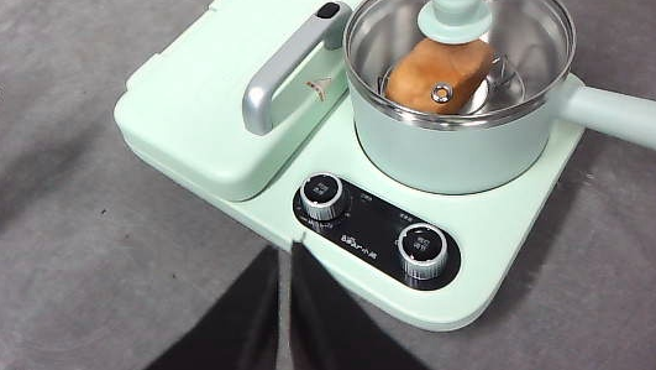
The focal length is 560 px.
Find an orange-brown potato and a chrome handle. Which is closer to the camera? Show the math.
Orange-brown potato: pixel (439, 76), depth ≈ 38.9 cm
Chrome handle: pixel (290, 64), depth ≈ 44.8 cm
Comparison: 38.9 < 44.8
Closer: orange-brown potato
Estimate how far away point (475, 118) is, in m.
0.356
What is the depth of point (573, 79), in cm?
38.7
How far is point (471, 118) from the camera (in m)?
0.356
